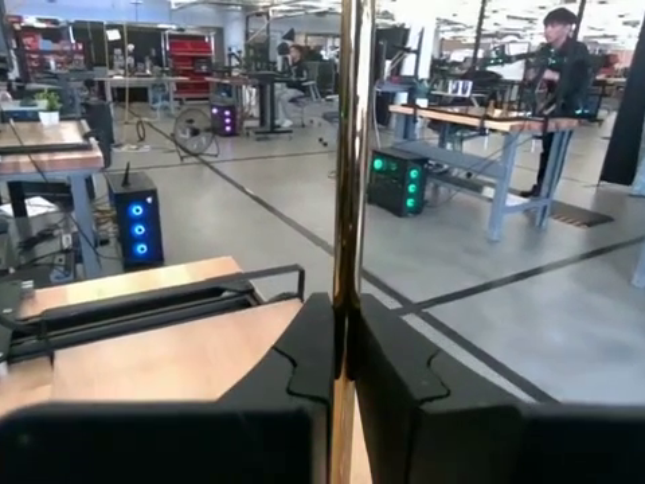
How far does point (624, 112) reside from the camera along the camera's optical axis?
13.889ft

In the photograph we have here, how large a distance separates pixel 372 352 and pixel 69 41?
576.2cm

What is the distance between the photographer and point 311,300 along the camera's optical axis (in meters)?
0.101

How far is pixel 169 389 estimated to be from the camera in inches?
10.88

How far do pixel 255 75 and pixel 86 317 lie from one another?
562.9cm

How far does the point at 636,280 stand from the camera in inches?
102.11

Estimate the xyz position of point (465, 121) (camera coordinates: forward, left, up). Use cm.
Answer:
(316.4, -102.4, 86.3)

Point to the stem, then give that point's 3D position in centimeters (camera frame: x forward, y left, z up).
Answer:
(346, 162), at (9.0, -0.5, 1.6)

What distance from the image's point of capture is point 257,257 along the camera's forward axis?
108.92 inches

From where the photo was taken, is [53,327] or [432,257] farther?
[432,257]

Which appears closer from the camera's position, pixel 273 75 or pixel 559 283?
pixel 559 283

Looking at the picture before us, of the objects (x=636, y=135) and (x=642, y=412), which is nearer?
(x=642, y=412)

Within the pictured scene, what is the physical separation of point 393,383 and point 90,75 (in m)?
5.654

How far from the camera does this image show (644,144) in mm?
4043

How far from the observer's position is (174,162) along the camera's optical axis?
16.274ft

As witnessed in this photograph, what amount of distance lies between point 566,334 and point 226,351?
221.1 centimetres

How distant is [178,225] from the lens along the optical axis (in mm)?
3211

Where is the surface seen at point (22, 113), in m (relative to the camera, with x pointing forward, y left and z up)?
(2.135, 1.525, 0.651)
